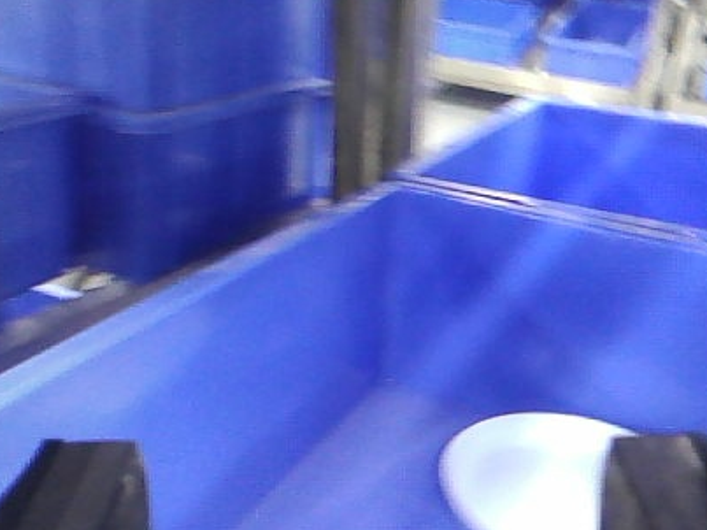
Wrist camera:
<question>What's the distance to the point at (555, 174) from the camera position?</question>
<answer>99.3 cm</answer>
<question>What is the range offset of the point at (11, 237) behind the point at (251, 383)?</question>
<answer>24.2 cm</answer>
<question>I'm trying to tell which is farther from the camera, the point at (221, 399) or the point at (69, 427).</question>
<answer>The point at (221, 399)</answer>
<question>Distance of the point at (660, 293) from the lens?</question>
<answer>58.0 cm</answer>
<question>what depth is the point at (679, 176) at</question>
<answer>94.9 cm</answer>
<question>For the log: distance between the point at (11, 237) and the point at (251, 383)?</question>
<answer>34.4 cm</answer>
